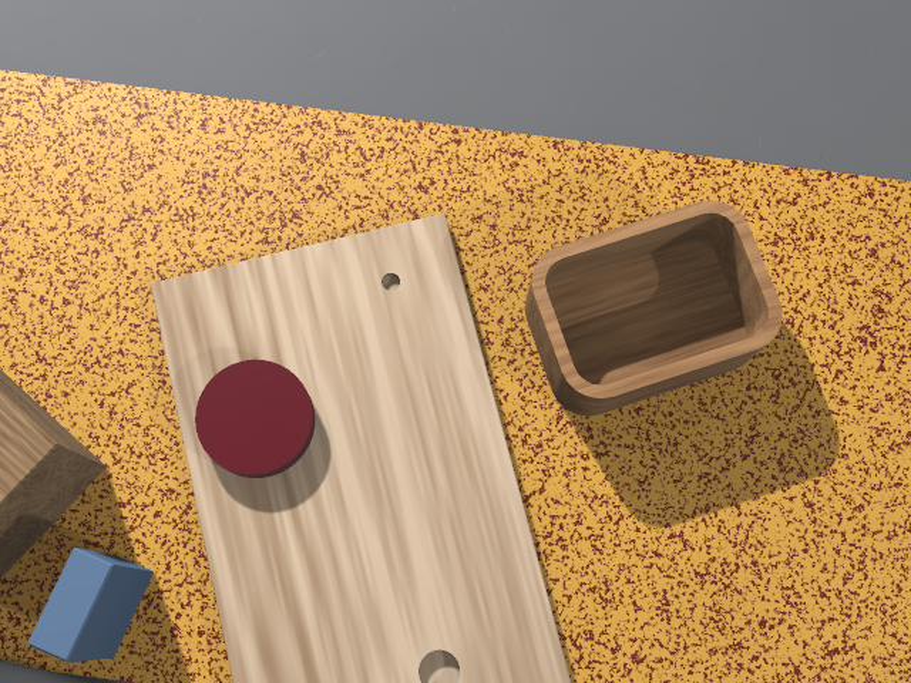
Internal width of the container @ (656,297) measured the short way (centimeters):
5 cm
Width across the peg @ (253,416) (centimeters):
5 cm
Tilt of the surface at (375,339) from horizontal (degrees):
0 degrees
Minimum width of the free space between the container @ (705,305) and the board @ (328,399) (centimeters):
2 cm
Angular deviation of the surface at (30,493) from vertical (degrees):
0 degrees
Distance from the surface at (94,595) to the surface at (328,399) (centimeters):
12 cm
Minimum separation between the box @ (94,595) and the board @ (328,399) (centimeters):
2 cm
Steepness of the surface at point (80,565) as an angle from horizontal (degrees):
0 degrees
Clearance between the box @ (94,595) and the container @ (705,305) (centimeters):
18 cm
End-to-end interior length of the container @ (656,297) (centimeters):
8 cm
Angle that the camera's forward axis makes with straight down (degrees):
13 degrees
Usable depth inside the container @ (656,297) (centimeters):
4 cm
